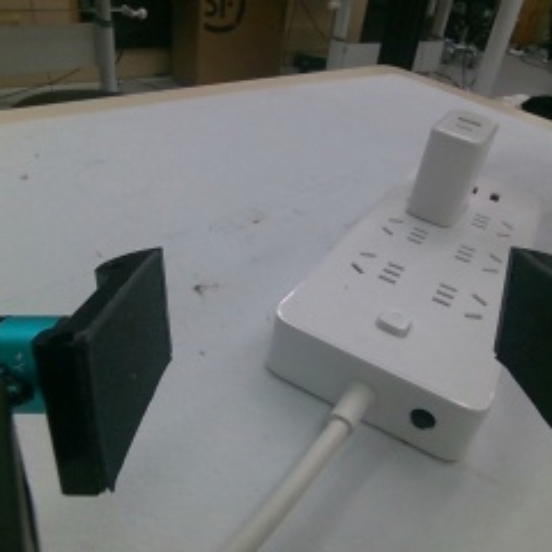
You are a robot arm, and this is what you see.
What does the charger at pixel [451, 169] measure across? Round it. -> 3 centimetres
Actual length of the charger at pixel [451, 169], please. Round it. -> 6 centimetres
